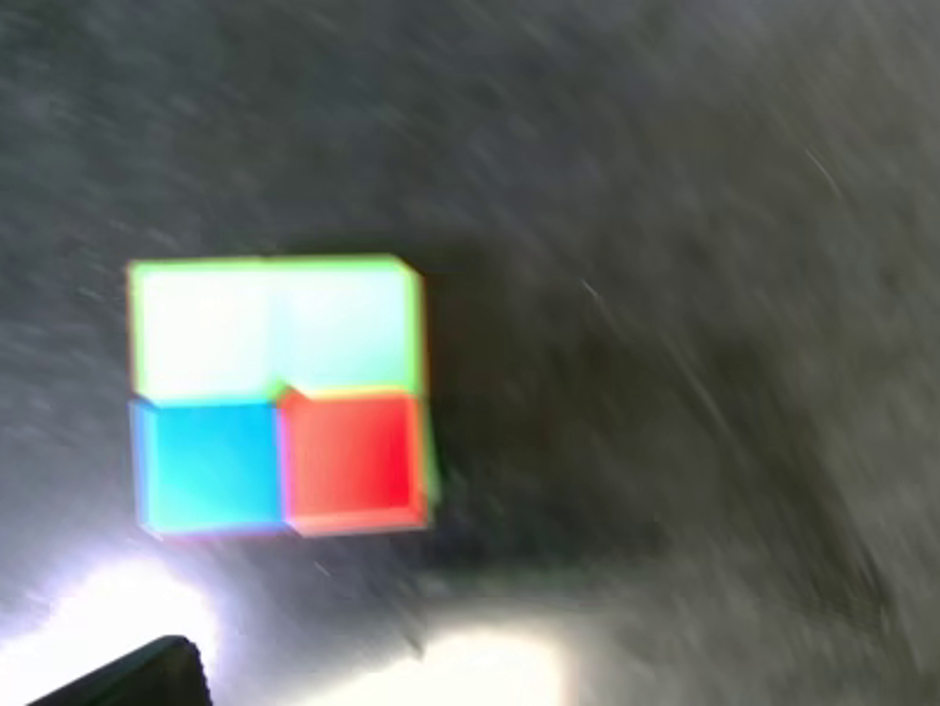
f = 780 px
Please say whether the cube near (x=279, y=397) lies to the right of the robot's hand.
Nope

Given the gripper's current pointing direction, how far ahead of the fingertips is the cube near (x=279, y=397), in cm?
5.3 cm or so.

